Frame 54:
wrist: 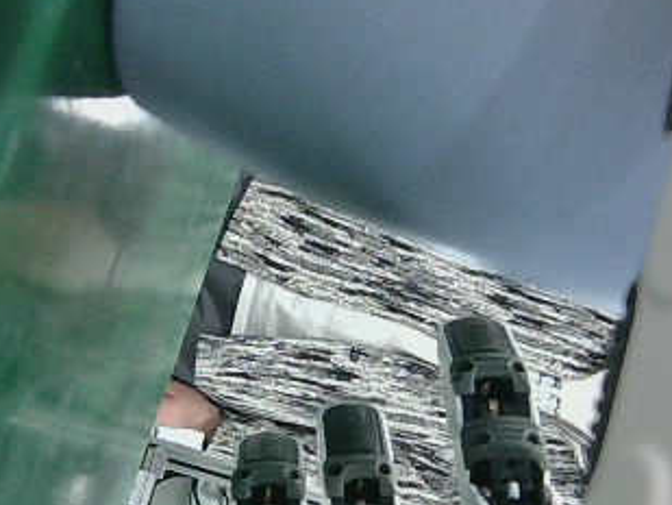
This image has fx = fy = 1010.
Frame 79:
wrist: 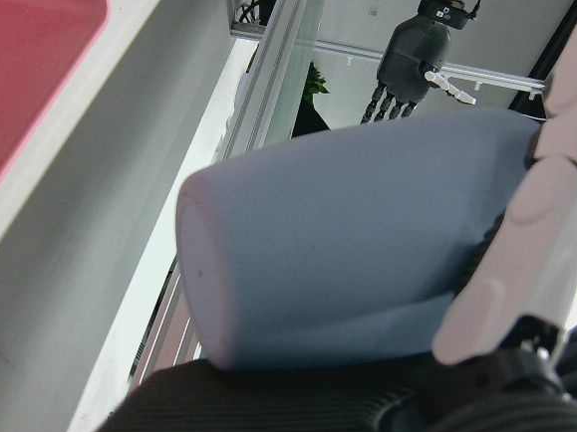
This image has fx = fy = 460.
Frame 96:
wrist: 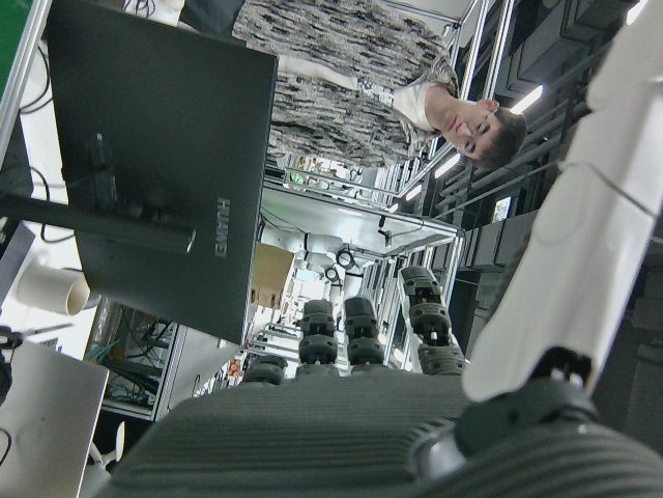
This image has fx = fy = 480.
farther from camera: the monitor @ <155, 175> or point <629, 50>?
The monitor @ <155, 175>
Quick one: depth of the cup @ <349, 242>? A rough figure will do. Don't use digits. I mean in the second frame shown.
Eleven centimetres
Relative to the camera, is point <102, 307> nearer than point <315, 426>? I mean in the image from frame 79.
No
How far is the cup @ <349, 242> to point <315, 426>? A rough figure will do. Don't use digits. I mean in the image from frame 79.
Five centimetres
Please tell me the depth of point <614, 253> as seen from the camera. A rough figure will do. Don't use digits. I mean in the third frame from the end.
Fourteen centimetres
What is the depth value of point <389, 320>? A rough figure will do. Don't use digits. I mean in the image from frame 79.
Ten centimetres
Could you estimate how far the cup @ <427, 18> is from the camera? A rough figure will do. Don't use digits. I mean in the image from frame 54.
Fourteen centimetres
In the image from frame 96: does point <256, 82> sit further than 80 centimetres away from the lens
No
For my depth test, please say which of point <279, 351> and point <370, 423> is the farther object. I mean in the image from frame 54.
Point <279, 351>
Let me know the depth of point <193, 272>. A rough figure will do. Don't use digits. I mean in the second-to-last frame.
Eleven centimetres
